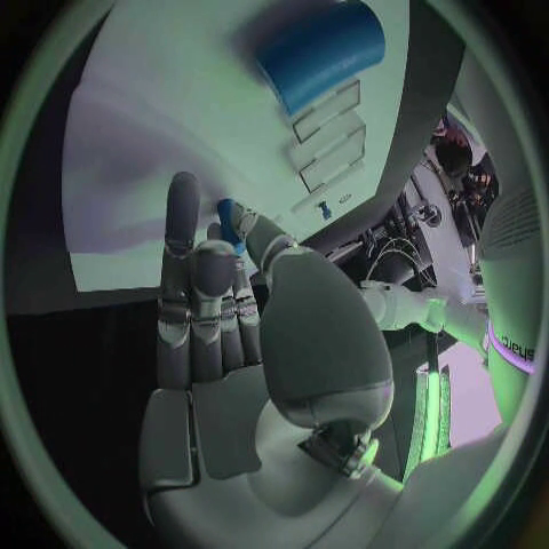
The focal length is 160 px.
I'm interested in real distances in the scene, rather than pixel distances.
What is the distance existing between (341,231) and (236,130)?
1.393 ft

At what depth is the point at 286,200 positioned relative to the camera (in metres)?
0.181

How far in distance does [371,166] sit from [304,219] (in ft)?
0.413

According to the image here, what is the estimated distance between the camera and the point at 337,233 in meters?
0.439

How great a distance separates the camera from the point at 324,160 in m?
0.118

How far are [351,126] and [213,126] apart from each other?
0.105 meters

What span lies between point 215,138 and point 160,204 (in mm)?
65

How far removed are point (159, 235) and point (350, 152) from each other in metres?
0.199

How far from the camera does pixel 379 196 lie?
30.1cm

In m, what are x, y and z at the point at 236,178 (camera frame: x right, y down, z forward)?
(-0.030, -0.066, 0.122)

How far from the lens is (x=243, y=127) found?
0.278 feet

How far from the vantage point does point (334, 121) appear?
89mm

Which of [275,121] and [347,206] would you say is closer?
[275,121]

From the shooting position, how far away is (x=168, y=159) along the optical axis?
0.257 ft

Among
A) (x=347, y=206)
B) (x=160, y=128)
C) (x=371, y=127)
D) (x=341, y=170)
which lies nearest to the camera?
(x=160, y=128)

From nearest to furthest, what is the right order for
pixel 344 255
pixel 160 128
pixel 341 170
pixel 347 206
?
1. pixel 160 128
2. pixel 341 170
3. pixel 347 206
4. pixel 344 255

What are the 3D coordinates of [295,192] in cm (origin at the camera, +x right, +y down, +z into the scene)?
(3.0, -7.8, 17.4)

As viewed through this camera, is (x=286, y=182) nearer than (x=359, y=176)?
Yes

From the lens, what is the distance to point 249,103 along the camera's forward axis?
7.2 cm

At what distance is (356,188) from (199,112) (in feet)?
0.798

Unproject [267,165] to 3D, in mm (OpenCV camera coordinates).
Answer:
(-4, -76, 122)

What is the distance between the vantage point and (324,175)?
0.441 feet

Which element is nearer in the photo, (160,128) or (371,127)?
(160,128)
